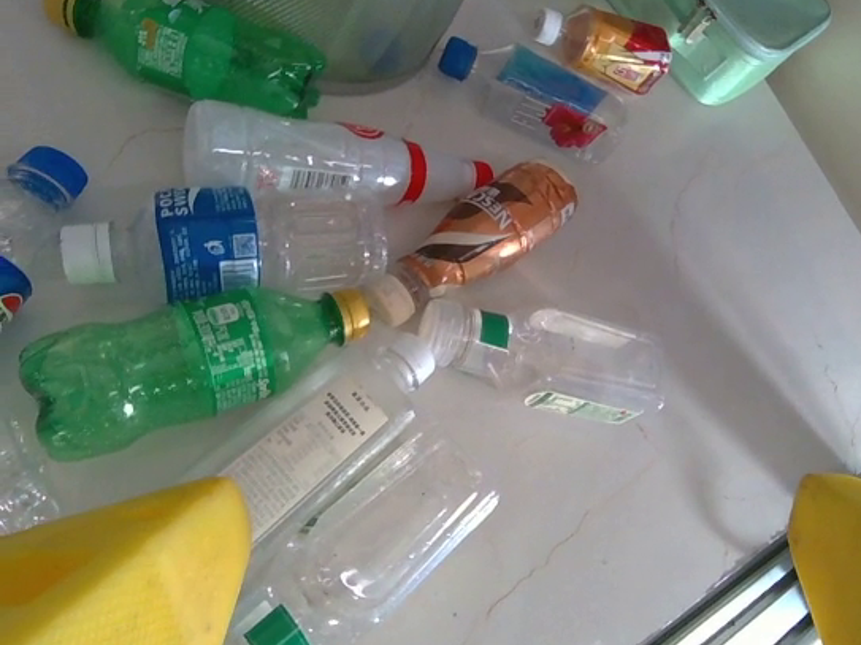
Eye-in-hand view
> When handing tools across in bottom-to-top image order, which of the green label at x=227, y=324 or the green bottle at x=181, y=43 passes over first?
A: the green bottle
B: the green label
B
> If both were the same real size, which would look smaller in the photo: the white label at x=279, y=471 or the blue cap at x=460, y=54?
A: the blue cap
B: the white label
A
> To find the green bottle at x=181, y=43 in a copy of this photo rotated 180 degrees, should you look on the left or right?
A: left
B: right
B
> If this photo were printed and then turned round through a full circle, which side would the white label at x=279, y=471 be on, right or left?
A: left
B: right
A
> Would a coin placed midway between the green bottle at x=181, y=43 and the blue cap at x=460, y=54 be on the right of the blue cap at x=460, y=54 in the photo?
A: yes
B: no
B
> Would the white label at x=279, y=471 take up more of the picture if it were relocated to the blue cap at x=460, y=54's position?
A: yes
B: no
B
